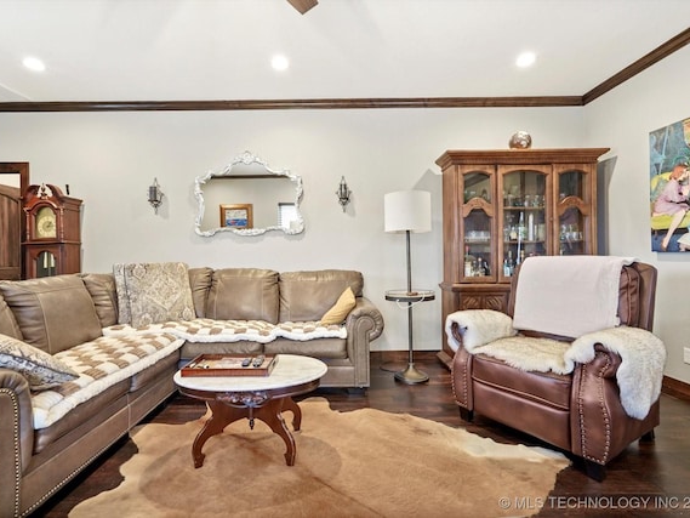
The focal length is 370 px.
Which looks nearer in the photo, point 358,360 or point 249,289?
point 358,360

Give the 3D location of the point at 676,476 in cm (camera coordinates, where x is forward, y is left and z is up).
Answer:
(176, -153, -101)

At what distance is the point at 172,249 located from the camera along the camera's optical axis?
3710mm

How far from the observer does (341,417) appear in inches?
92.7

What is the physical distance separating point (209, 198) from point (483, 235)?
8.93ft

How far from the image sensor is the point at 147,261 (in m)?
3.69

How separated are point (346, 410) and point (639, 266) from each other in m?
1.95

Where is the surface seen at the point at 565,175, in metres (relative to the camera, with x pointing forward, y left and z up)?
(3.45, -2.03, 0.77)

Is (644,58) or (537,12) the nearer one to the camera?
(537,12)

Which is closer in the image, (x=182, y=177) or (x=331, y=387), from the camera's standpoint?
(x=331, y=387)

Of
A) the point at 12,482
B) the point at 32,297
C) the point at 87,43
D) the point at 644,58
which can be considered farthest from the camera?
the point at 644,58

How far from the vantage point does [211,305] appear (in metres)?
3.35

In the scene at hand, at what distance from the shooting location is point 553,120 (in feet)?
12.7

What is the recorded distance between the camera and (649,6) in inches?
95.1

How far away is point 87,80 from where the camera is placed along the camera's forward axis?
315cm

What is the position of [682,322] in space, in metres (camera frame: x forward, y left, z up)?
(2.82, -2.50, -0.47)

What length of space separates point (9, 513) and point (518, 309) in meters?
2.77

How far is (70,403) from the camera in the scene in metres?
1.56

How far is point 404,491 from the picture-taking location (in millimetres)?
1612

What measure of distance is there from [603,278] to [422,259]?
1.76 metres

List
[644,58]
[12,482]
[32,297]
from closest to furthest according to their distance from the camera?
[12,482]
[32,297]
[644,58]

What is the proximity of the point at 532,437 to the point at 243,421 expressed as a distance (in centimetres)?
171

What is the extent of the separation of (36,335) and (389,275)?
284cm
